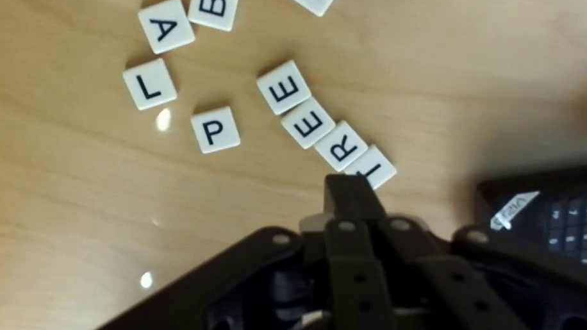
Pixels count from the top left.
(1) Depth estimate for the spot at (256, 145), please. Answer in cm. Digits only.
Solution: 22.0
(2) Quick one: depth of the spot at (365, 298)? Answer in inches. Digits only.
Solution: 3.7
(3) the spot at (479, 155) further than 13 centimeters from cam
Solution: yes
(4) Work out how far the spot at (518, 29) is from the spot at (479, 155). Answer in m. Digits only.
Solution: 0.059
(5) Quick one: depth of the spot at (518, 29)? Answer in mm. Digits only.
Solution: 205
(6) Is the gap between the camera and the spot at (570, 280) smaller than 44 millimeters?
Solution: no
